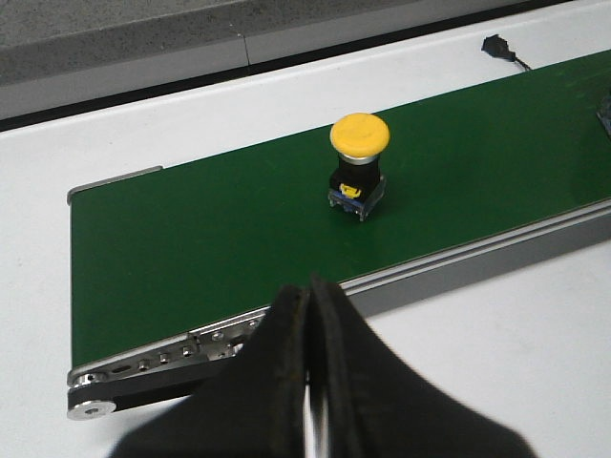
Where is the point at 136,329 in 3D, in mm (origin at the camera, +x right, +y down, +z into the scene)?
(-111, 80, 309)

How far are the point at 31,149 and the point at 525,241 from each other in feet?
1.635

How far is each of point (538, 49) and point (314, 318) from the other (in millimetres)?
568

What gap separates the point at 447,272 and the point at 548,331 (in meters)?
0.085

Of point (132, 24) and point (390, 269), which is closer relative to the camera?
point (390, 269)

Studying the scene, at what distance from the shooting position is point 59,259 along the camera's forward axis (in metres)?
0.427

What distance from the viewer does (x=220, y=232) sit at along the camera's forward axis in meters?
0.351

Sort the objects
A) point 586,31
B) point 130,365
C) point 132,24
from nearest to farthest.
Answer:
point 130,365 < point 132,24 < point 586,31

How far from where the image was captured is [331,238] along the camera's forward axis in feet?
1.119

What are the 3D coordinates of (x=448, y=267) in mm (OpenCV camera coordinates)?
(107, 45, 353)

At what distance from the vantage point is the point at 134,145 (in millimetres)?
508

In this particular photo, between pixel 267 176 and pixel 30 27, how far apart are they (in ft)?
0.951

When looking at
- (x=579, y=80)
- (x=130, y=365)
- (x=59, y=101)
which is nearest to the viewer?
(x=130, y=365)

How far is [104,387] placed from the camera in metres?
0.288

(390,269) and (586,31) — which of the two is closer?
(390,269)

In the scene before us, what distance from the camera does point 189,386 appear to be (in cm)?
30.7

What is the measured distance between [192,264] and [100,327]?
7.1 centimetres

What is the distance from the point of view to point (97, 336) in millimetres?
308

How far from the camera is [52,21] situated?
18.08 inches

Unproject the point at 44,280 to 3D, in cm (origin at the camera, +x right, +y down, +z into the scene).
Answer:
(-23.0, 6.3, 41.4)

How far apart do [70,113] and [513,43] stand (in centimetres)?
53.0

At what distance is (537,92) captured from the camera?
1.360 ft

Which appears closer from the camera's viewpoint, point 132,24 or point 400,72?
point 132,24
